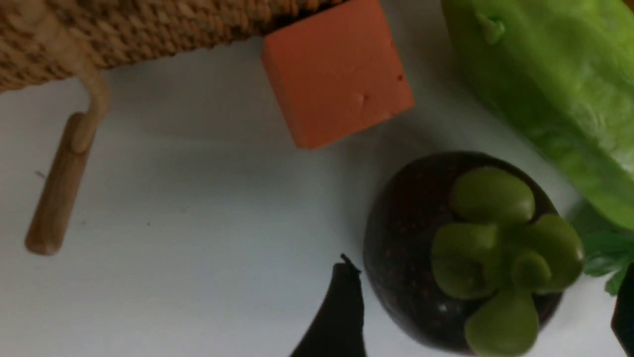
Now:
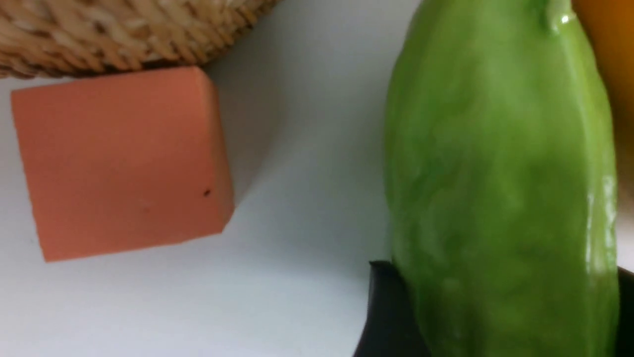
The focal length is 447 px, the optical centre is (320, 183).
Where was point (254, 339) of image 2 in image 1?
hidden
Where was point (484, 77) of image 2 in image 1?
out of view
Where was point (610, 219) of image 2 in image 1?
out of view
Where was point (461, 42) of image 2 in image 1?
out of view
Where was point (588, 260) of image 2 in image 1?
out of view
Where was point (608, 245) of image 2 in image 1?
out of view
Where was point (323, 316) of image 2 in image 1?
hidden
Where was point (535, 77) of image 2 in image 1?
out of view
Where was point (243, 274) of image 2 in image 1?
hidden
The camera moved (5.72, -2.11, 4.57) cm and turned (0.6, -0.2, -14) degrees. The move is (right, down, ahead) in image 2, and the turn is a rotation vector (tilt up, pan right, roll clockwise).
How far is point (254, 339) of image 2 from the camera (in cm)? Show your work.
Match in image 1: hidden, so can't triangulate
Estimated depth ≈ 12.9 cm
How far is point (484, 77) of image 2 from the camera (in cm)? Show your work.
Match in image 1: out of view, so can't triangulate
Estimated depth ≈ 7.8 cm
